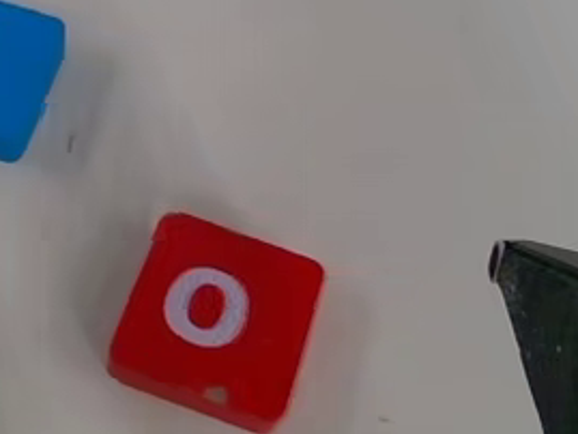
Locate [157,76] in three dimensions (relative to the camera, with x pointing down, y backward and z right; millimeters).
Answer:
(-29, -173, -27)

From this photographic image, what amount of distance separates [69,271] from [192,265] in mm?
23

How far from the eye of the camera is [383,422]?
15.0 cm

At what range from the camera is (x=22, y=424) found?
137 mm

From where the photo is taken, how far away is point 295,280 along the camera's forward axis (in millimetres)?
150

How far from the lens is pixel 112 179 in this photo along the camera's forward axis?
16.1cm

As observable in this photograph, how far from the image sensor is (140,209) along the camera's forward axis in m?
0.159

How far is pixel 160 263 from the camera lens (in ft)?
0.480

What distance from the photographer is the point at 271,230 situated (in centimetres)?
16.3

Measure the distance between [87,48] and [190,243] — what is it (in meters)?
0.053

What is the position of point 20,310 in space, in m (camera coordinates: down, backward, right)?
(0.017, -0.146, -0.048)

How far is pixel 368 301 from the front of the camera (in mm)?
161

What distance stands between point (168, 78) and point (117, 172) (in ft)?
0.082

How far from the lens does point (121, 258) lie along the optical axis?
0.506ft

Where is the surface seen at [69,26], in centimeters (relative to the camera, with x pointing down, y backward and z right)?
(-4.0, -17.4, -4.6)

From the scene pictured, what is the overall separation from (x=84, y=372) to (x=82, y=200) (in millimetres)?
33

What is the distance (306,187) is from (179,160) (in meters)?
0.025
